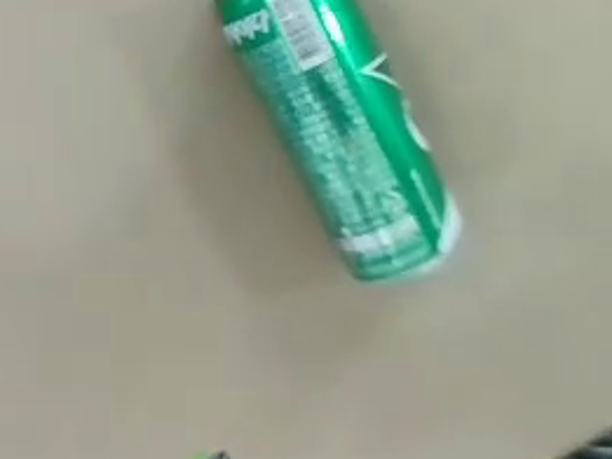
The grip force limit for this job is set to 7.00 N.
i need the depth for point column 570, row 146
Somewhere near 14.9 inches.
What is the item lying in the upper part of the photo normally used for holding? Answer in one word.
Drink
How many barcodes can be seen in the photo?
Just one
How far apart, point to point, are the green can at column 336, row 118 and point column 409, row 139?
It comes to 1.2 inches.
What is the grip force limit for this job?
7.00 N
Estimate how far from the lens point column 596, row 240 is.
15.4 inches from the camera.
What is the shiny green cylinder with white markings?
A drink can
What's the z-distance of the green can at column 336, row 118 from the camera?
About 12.1 inches from the camera.
